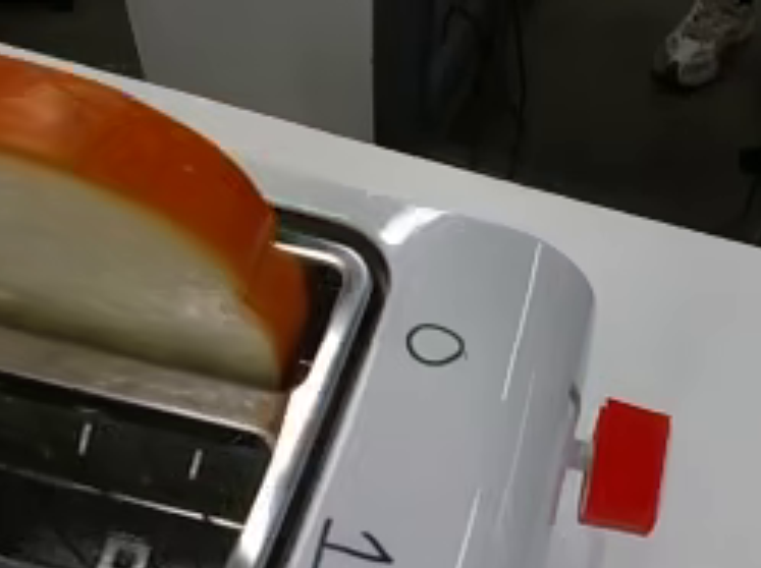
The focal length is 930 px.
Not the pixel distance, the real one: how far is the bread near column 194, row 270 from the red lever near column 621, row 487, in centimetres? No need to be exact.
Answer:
Around 12 centimeters, point to point.
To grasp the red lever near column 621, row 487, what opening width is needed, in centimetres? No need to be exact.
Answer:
2 centimeters
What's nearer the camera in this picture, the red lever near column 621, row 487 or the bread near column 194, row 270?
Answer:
Pretty sure it's the bread.
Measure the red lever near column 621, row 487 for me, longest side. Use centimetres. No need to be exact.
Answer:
It measures roughly 3 centimeters.
